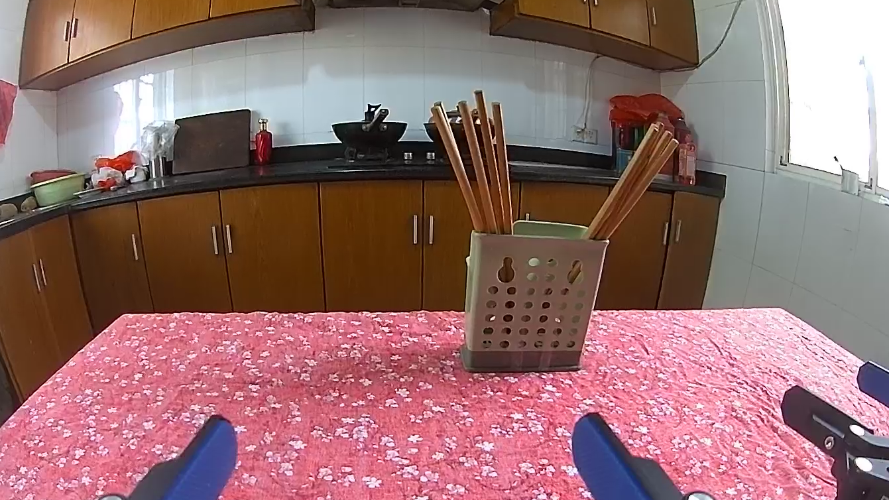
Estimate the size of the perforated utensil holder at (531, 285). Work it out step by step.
Actual size ≈ 15.8 cm
Opposite edges: (528, 371), (539, 222)
Apparent size = sqrt((539 - 528)^2 + (371 - 222)^2) = 149 px
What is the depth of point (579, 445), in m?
0.105
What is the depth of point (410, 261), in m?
1.574
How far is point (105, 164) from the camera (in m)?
1.632
